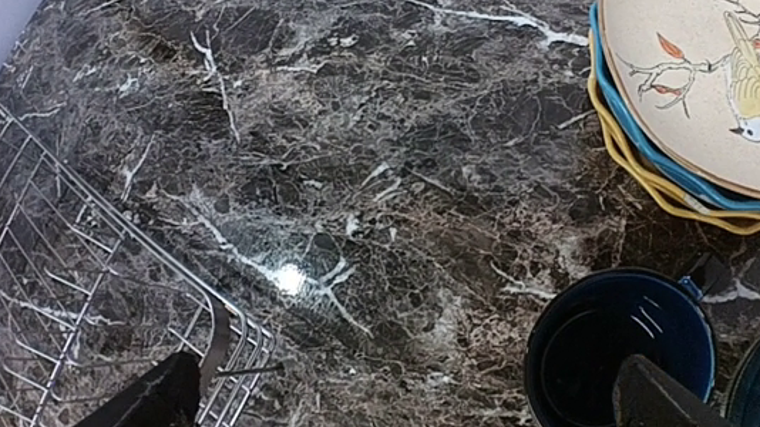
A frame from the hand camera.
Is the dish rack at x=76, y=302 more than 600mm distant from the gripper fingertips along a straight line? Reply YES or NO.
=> NO
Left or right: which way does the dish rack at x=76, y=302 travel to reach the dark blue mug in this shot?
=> right
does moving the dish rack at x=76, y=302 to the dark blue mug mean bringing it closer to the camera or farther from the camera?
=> closer
